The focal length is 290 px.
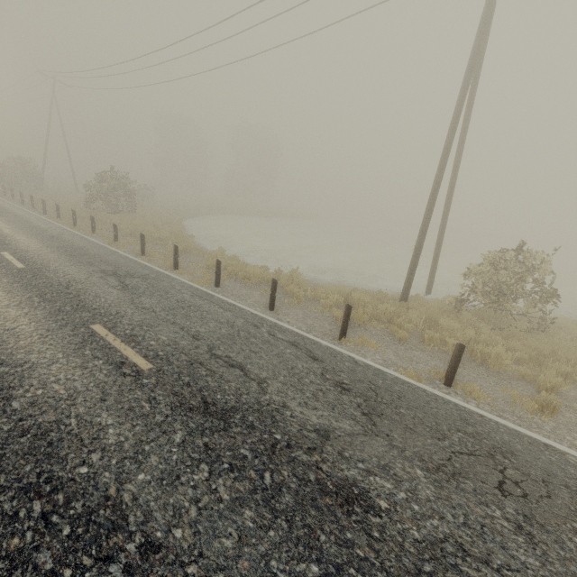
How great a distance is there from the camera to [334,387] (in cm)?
544

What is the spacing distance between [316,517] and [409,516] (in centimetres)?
109

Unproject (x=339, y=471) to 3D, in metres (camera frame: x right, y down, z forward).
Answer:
(0.66, 2.36, 3.73)

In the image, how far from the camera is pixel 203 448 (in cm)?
379

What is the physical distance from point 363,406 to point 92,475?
396 centimetres

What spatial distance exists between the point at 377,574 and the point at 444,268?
77.1ft

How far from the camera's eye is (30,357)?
509cm

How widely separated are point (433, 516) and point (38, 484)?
4.43 metres

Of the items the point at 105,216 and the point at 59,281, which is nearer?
the point at 59,281

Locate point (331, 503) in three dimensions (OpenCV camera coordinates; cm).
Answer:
(49, 247, 331)

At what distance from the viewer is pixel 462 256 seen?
31922mm

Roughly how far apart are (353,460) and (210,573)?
208cm

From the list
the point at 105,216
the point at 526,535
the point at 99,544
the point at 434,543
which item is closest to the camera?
the point at 99,544

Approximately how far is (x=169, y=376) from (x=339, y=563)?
362 centimetres

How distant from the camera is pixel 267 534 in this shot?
116 inches

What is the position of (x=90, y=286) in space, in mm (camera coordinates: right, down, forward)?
(-5777, -66, 8422)

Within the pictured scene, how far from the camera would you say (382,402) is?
5.21 metres

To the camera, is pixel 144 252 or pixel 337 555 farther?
pixel 144 252

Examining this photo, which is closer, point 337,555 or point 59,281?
point 337,555

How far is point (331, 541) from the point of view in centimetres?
295

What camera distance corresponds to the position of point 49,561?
2.56 meters

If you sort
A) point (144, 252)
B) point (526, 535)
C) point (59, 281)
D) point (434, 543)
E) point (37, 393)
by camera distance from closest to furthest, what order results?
point (434, 543) → point (526, 535) → point (37, 393) → point (59, 281) → point (144, 252)
